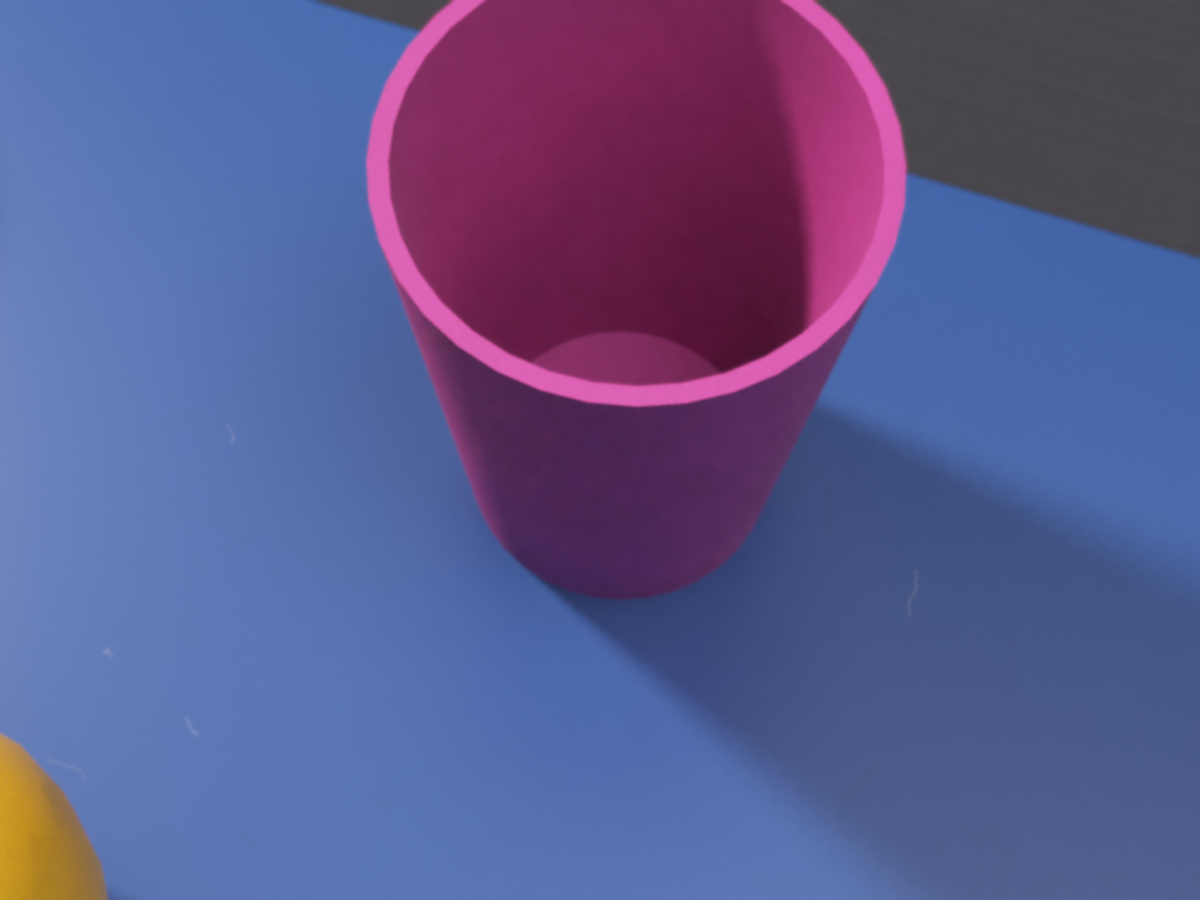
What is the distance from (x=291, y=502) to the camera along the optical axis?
441mm

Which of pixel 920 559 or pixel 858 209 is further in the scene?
pixel 920 559

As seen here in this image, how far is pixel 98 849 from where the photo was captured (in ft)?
1.358

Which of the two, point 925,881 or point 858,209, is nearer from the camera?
point 858,209

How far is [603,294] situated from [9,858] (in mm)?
149

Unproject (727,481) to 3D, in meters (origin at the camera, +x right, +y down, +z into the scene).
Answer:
(0.019, 0.005, 0.381)

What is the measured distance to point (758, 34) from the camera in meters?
0.374

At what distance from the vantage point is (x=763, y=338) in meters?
0.426

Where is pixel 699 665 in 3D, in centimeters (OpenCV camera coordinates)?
(1.7, 3.7, 42.9)

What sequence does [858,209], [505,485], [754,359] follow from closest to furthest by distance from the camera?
[858,209] → [505,485] → [754,359]

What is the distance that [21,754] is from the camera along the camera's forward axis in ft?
1.221

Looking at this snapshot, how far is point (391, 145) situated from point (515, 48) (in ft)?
0.109

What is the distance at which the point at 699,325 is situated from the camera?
1.450 ft

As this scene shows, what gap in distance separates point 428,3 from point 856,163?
44.2cm

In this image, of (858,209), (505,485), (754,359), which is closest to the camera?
(858,209)

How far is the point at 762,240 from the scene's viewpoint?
410 mm

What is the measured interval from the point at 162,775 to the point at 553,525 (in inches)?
3.20

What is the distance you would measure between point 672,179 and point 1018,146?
363 mm

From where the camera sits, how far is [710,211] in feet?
1.360

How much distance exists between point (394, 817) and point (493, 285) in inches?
3.56

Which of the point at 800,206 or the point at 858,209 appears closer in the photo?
the point at 858,209

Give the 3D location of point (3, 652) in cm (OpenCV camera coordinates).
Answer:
(-10.2, 3.5, 42.8)

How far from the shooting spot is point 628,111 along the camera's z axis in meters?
0.398
